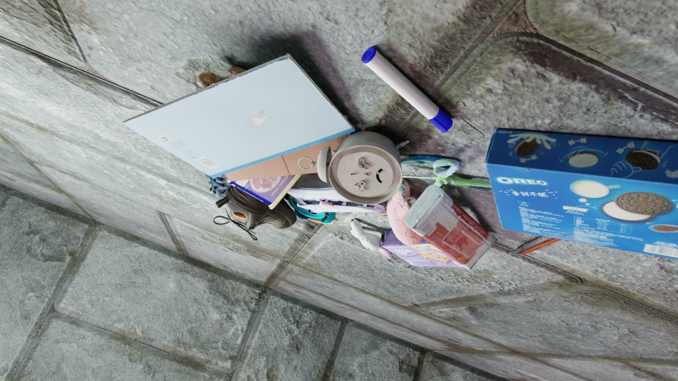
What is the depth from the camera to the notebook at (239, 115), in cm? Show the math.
Opposite edges: (124, 123), (353, 131)
True size across the line of sight ~ 31.0 cm
Apparent size = sqrt((353 - 124)**2 + (131 - 123)**2) = 229 px
Focal length ~ 490 px
Depth = focal length * true size / apparent size = 490 * 31.0 / 229 = 66.3 cm
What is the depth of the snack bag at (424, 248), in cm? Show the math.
Opposite edges: (380, 242), (459, 265)
True size across the line of sight ~ 16.7 cm
Apparent size = sqrt((459 - 380)**2 + (265 - 242)**2) = 82 px
Depth = focal length * true size / apparent size = 490 * 16.7 / 82 = 99.8 cm
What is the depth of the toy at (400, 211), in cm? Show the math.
Opposite edges: (403, 180), (413, 245)
True size across the line of sight ~ 11.0 cm
Apparent size = sqrt((413 - 403)**2 + (245 - 180)**2) = 66 px
Depth = focal length * true size / apparent size = 490 * 11.0 / 66 = 81.7 cm
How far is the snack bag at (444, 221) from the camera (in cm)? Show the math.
Opposite edges: (416, 200), (481, 256)
True size across the line of sight ~ 14.2 cm
Apparent size = sqrt((481 - 416)**2 + (256 - 200)**2) = 86 px
Depth = focal length * true size / apparent size = 490 * 14.2 / 86 = 80.9 cm
